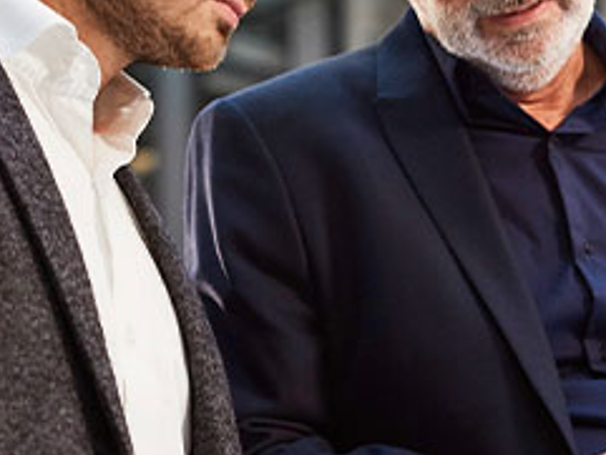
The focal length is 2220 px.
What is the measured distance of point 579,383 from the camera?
2363 mm

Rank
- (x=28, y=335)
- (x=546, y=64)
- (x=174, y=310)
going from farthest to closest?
1. (x=546, y=64)
2. (x=174, y=310)
3. (x=28, y=335)

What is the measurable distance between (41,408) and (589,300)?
0.83 meters

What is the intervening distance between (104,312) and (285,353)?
44cm

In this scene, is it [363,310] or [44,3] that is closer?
[44,3]

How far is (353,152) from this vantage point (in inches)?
96.4

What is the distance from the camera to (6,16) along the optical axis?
1963 mm

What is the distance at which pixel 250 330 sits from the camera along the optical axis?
92.5 inches

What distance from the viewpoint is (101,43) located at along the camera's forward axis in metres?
2.02

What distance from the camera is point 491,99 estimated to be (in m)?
2.52

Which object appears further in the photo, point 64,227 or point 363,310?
point 363,310

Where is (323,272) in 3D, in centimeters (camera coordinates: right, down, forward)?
(2, 5, 240)

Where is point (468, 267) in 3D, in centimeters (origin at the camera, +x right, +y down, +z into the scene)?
(18, 4, 235)

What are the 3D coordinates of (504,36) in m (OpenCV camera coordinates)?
(0.22, -0.21, 2.45)

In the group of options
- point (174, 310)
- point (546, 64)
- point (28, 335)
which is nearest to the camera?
point (28, 335)

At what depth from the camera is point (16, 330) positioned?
1.75 m

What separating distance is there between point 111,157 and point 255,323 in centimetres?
37

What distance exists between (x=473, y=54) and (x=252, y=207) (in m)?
0.31

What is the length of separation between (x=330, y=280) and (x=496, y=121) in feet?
0.93

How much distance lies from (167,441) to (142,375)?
0.06m

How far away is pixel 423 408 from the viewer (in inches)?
91.6

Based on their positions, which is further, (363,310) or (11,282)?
(363,310)

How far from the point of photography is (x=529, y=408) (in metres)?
2.30
